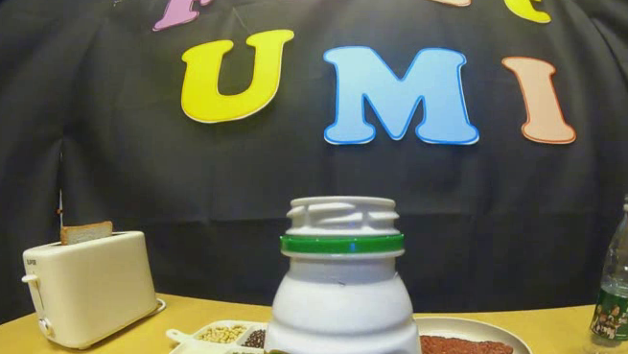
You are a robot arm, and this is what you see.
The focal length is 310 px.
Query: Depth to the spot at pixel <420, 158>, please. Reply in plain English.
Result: The image puts the spot at pixel <420, 158> at a depth of 0.637m.
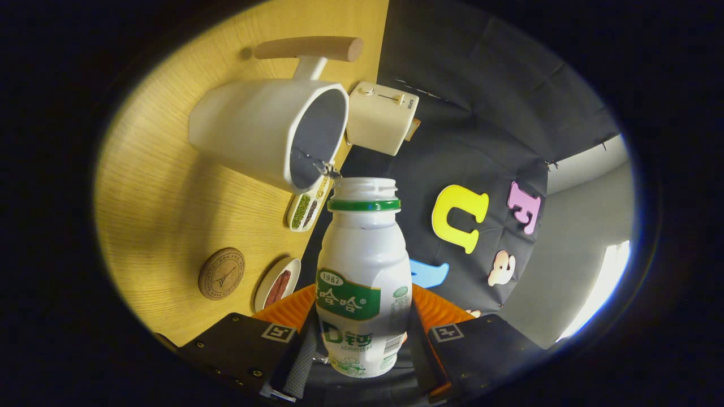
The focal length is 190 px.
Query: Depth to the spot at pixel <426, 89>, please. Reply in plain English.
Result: The image puts the spot at pixel <426, 89> at a depth of 0.671m.
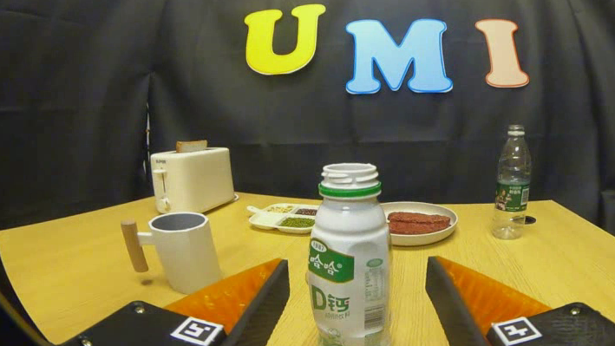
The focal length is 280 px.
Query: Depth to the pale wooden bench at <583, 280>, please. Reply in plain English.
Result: The image puts the pale wooden bench at <583, 280> at a depth of 0.210m.
